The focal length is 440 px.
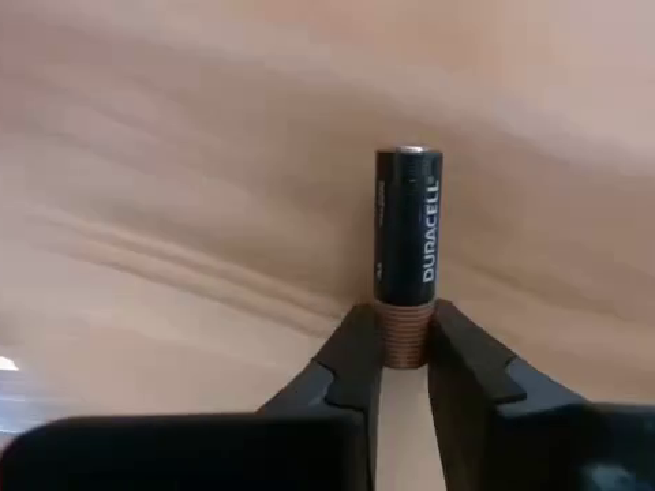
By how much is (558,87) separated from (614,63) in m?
0.014

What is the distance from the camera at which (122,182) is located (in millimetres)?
134

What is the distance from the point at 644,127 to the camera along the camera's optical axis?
0.339 ft

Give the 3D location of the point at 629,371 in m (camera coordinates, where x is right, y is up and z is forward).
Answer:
(0.084, -0.035, 0.115)

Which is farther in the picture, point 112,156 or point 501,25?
point 112,156

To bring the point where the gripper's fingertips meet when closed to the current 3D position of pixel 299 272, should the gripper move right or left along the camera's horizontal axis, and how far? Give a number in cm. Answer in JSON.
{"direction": "left", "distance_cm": 2.6}

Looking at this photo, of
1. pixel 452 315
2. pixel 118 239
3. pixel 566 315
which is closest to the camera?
pixel 452 315

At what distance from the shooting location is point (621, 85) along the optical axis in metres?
0.103

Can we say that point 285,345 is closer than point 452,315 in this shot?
No

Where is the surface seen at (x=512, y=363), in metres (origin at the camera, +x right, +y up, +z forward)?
(0.030, -0.019, 0.070)

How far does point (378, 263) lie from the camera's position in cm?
10.0

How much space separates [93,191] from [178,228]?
1.11 inches

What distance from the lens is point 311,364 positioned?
0.073 metres

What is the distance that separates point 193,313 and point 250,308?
1.9 cm

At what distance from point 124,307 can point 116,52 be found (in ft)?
0.246

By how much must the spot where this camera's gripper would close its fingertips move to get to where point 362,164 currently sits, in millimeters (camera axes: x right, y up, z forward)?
(-9, 41, 11)

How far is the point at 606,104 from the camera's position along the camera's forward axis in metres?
0.104

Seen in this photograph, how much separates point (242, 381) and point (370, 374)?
0.267 ft

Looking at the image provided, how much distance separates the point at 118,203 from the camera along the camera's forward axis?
136 mm

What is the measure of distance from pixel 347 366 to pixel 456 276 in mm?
59

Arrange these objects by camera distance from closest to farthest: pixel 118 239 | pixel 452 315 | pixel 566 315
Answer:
pixel 452 315, pixel 566 315, pixel 118 239

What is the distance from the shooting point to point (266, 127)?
4.83 inches

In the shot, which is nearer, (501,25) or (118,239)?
(501,25)

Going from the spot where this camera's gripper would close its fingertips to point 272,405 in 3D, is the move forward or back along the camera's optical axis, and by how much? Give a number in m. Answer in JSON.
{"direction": "back", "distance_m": 0.048}

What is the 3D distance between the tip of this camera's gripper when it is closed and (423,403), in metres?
0.036

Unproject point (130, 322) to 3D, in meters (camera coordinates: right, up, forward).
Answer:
(-0.062, -0.024, 0.143)

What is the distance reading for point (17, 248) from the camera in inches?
5.75
